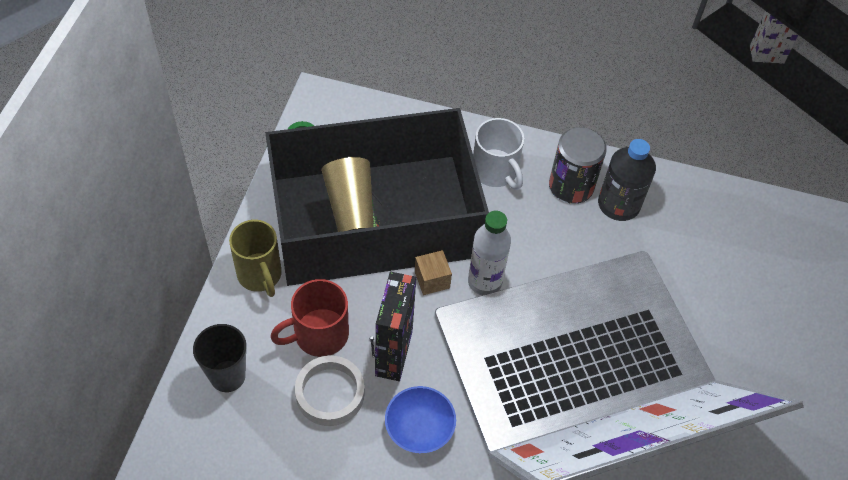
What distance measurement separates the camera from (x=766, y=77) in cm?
299.3

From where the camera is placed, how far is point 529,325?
148.5 cm

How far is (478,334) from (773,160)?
1.678m

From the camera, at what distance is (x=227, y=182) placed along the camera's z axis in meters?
2.722

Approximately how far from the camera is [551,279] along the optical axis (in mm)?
1528

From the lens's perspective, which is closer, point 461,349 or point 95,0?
point 461,349

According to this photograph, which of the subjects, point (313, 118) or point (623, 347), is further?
point (313, 118)

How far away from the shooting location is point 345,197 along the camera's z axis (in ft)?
4.784

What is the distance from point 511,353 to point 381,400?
199mm

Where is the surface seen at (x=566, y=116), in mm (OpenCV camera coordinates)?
(408, -353, 2896)

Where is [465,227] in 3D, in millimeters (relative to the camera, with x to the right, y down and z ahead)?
(60, -18, 1476)

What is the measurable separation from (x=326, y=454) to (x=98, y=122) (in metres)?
0.693

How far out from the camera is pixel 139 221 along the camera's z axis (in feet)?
6.367

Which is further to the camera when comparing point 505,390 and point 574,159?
point 574,159

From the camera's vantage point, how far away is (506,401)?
55.80 inches

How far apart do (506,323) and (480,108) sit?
4.919ft

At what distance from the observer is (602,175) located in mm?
1653
